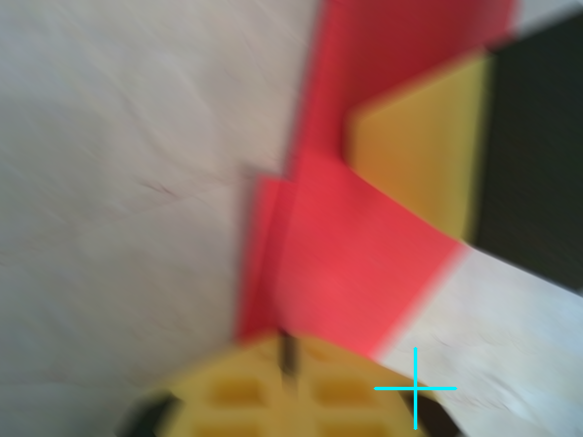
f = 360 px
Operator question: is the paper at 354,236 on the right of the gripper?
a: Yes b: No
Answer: a
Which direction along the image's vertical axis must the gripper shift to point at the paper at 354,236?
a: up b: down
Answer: a
